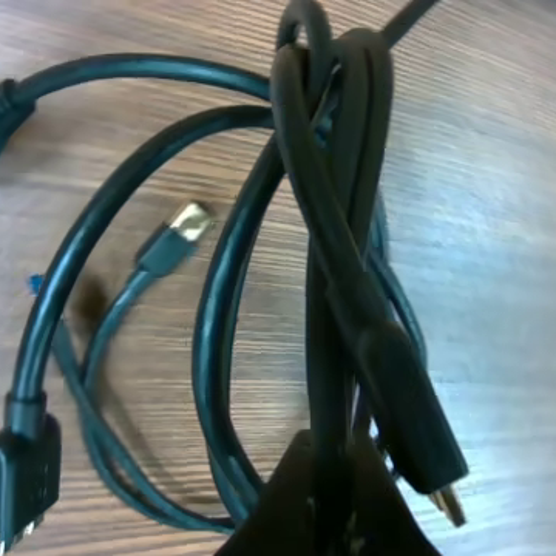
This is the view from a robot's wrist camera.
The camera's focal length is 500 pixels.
How much jaw opening does the small plug @ x=169, y=247 require?
0.016 metres.
Depth reading at the small plug @ x=169, y=247?
0.195 metres.
How long is the small plug @ x=169, y=247 in reality?
0.032 metres.
